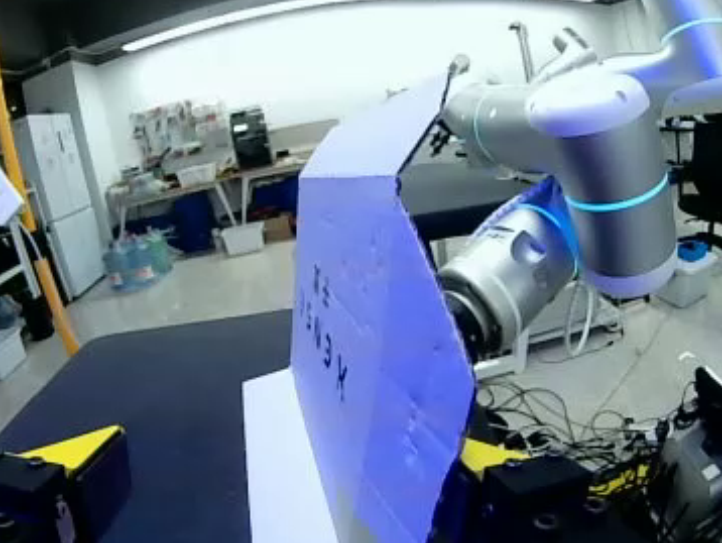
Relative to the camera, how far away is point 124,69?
4243mm

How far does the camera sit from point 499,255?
0.37 m

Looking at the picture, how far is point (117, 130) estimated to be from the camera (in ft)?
14.50

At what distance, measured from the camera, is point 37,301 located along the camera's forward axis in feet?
8.99

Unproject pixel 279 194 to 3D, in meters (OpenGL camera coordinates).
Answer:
(-0.860, 0.827, -4.452)

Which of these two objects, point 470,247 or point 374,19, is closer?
point 470,247

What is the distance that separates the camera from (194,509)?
345mm

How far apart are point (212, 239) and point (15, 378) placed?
2.63 m

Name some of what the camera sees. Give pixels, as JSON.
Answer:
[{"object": "box", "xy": [374, 356]}]

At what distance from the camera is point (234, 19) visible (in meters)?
4.15

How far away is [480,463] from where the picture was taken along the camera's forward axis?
0.319ft

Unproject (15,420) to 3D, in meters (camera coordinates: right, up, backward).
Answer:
(-0.533, -0.241, -0.477)

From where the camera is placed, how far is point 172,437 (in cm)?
45.6

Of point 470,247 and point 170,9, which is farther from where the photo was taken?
point 170,9

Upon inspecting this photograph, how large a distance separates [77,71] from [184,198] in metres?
2.12

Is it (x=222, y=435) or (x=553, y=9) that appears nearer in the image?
(x=222, y=435)

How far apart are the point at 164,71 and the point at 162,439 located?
5.09m

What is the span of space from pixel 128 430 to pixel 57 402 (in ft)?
0.63
